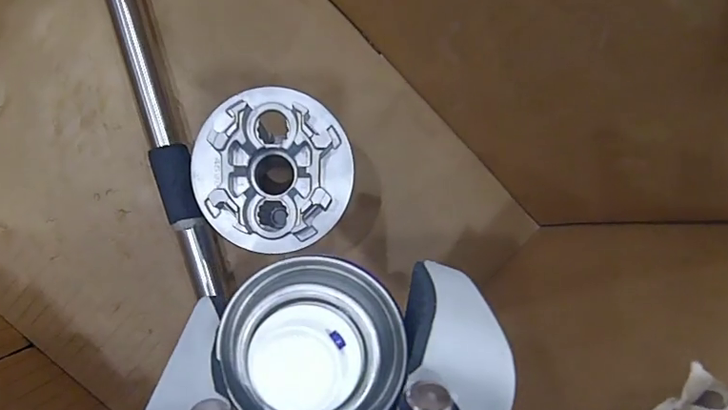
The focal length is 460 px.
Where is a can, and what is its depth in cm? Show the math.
Position in the image: (310, 344)
Opposite edges: (219, 369), (404, 332)
Span in pixels = √((404 - 219)² + (369 - 332)²) = 189 px
Actual span ≈ 3.8 cm
Depth = focal length × actual span / span in pixels = 460 × 3.8 / 189 = 9.2 cm
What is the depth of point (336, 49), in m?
0.21
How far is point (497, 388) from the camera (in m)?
0.09
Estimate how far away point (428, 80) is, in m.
0.20
